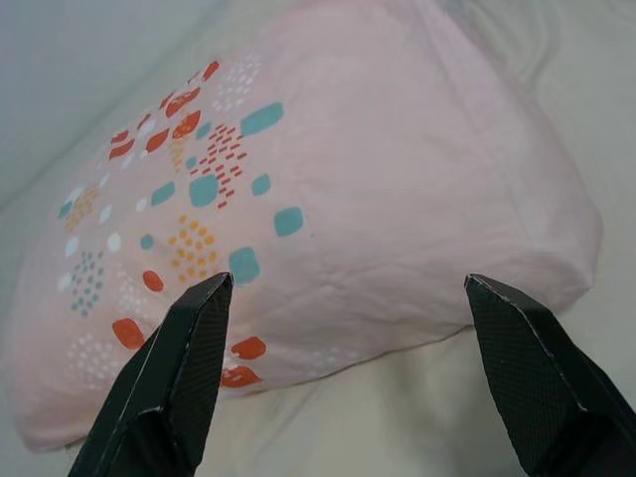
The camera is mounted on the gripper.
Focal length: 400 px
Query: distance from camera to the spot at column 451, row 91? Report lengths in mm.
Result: ~257 millimeters
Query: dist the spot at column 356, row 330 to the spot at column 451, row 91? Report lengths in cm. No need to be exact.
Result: ~17 centimeters
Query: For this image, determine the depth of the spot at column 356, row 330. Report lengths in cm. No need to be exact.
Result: ~28 centimeters
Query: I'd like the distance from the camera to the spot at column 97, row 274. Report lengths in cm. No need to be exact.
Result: ~37 centimeters
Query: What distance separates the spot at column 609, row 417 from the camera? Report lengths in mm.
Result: ~65 millimeters
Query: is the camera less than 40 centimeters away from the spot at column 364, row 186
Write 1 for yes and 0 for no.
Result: 1
